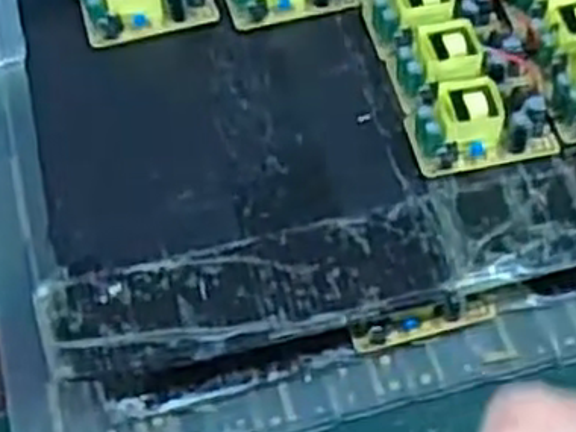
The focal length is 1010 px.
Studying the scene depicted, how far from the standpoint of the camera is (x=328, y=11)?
509 mm

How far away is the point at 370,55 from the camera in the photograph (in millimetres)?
492

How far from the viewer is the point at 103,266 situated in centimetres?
43.0

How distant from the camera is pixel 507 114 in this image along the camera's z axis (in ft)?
1.445

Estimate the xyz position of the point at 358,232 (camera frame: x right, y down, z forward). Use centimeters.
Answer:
(3.0, 0.7, 43.3)

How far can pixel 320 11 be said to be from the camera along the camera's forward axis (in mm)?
509

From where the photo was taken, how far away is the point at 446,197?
0.438 m

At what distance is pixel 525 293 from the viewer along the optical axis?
442 mm

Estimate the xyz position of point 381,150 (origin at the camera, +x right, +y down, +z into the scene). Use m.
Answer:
(0.042, -0.029, 0.457)

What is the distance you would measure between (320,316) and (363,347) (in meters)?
0.032

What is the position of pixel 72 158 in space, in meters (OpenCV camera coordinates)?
(-0.097, -0.026, 0.469)

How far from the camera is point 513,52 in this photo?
46.1 cm

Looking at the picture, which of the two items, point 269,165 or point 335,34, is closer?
point 269,165

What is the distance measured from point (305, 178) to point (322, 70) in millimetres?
66

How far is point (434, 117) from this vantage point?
0.442 metres

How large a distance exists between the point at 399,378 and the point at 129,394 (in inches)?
4.49

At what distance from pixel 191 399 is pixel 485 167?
164mm

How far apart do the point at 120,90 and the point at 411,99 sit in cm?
13.9

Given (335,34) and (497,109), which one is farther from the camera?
(335,34)

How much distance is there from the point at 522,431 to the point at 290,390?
10.28 inches

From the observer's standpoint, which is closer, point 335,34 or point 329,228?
point 329,228
